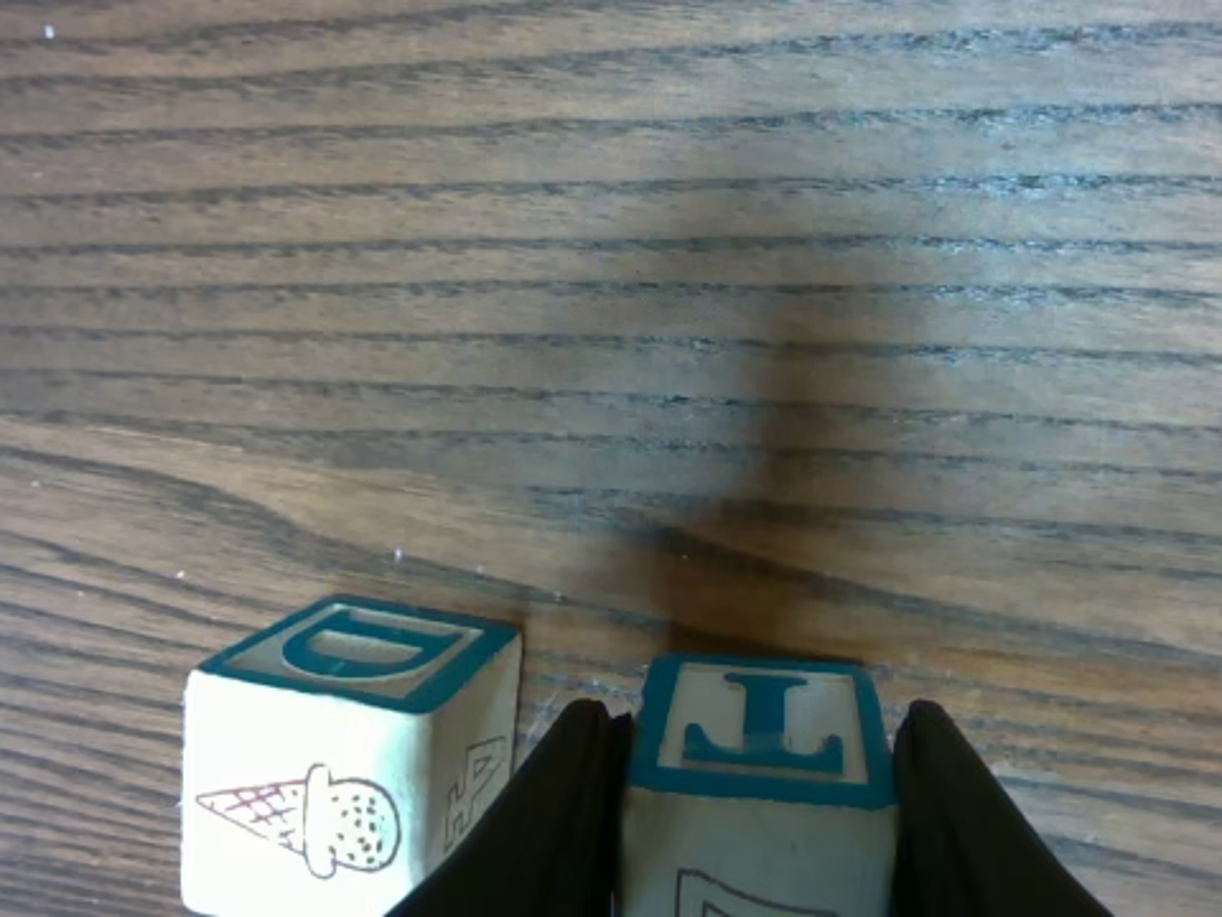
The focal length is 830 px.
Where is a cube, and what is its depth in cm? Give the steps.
Location: (762, 811)
Opposite edges: (631, 784), (895, 794)
Span in pixels = √((895 - 631)² + (794 - 784)²) = 264 px
True span ≈ 2.5 cm
Distance = focal length × true span / span in pixels = 830 × 2.5 / 264 = 7.9 cm
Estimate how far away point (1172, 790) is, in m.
0.114
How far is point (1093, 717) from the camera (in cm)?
11.4
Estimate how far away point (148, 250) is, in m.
0.117
